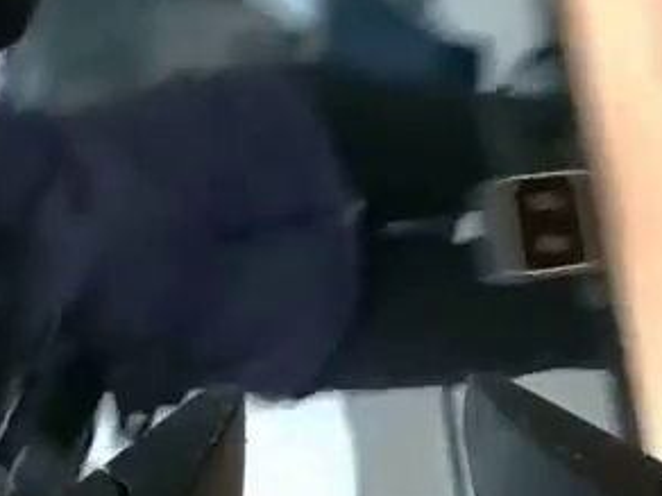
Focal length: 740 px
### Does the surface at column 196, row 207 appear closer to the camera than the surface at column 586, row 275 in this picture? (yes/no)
no

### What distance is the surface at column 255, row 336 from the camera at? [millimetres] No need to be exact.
The surface at column 255, row 336 sits about 576 millimetres away.

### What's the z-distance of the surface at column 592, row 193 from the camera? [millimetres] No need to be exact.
Around 335 millimetres.

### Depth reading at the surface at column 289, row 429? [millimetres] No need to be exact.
1843 millimetres, roughly.

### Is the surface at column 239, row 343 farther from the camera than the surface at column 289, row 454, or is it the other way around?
The surface at column 289, row 454 is further away.

